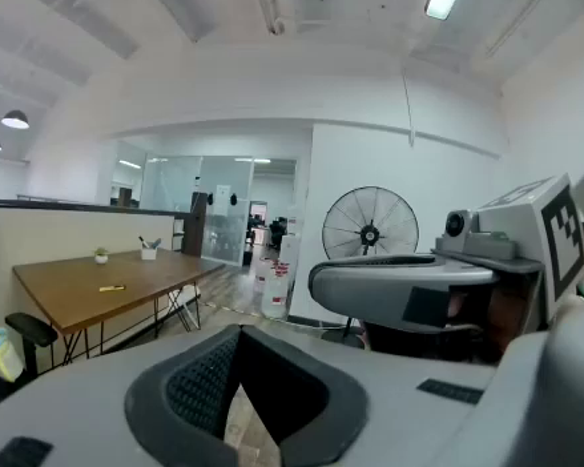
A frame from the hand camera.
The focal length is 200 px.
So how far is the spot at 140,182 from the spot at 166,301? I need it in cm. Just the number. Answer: 372.9
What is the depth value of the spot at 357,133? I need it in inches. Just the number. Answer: 77.6
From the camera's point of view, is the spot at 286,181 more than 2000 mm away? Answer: Yes.
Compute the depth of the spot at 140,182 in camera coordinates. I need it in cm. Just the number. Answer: 367.9
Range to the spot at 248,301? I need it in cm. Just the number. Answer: 243.3
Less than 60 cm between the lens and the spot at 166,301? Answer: No.
